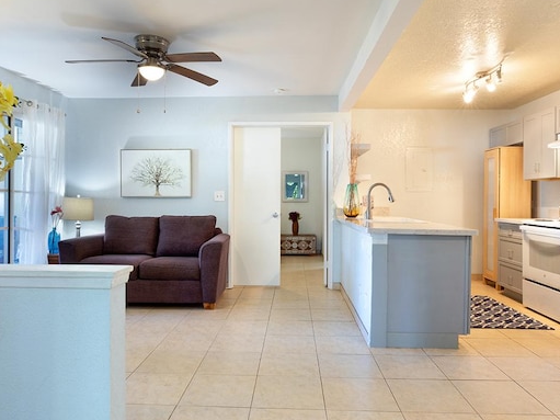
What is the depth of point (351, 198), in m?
3.836
